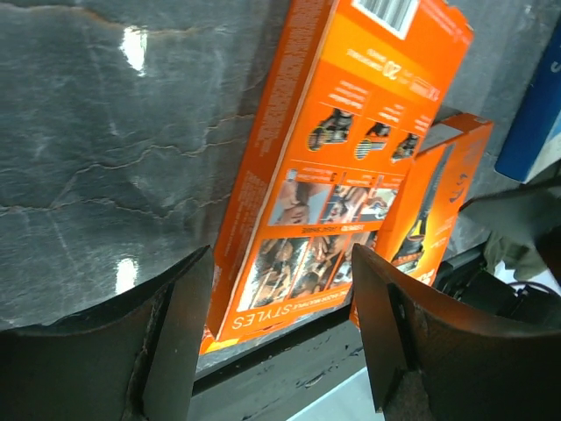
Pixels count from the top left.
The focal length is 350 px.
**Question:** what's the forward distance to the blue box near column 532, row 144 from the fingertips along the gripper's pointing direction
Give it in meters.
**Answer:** 0.181 m from the fingertips.

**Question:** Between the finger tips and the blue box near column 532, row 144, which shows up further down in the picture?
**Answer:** The finger tips are further down in the picture.

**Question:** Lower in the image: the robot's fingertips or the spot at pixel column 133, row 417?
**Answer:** The spot at pixel column 133, row 417 is lower in the image.

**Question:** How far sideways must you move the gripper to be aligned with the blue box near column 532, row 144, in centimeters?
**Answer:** My estimate is 24.3 cm to the right.

